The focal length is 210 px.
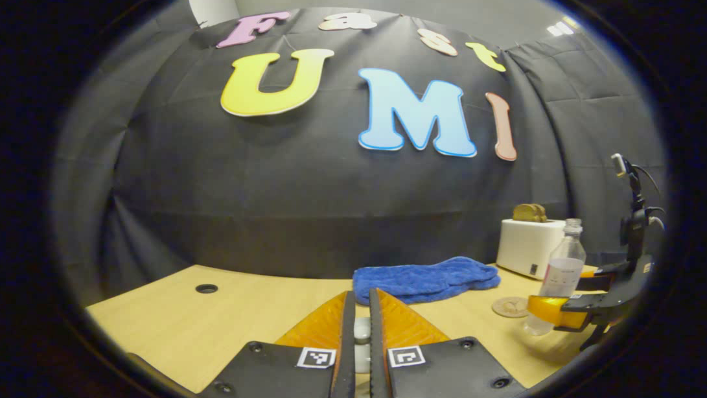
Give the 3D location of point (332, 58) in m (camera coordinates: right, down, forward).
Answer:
(-0.076, -0.536, 0.545)

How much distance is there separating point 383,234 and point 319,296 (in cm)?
23.8

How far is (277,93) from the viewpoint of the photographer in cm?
49.2

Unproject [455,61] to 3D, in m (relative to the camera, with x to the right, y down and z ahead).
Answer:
(0.409, -0.638, 0.585)

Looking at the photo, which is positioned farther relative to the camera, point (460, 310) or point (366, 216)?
point (366, 216)

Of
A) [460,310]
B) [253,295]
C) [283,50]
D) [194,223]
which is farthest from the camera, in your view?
[283,50]

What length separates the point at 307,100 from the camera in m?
0.501

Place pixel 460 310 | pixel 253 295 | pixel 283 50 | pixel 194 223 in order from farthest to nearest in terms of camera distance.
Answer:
pixel 283 50 → pixel 194 223 → pixel 253 295 → pixel 460 310

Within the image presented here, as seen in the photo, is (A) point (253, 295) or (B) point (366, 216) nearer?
(A) point (253, 295)

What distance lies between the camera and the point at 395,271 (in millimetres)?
491

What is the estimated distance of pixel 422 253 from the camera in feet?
1.745

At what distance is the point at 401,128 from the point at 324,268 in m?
0.479

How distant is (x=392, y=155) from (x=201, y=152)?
53.7 cm

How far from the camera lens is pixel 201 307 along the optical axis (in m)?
0.258

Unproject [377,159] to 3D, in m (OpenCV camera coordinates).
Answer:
(0.062, -0.116, 0.526)

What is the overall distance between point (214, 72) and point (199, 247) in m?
0.664

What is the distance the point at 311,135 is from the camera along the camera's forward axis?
0.512 meters

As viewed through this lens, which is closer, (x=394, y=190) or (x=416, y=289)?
(x=416, y=289)

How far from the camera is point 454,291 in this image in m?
0.382

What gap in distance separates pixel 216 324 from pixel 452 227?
0.616 m

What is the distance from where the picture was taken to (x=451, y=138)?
0.545 metres

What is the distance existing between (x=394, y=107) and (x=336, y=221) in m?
0.401

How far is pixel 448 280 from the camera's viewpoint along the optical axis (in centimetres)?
40.7
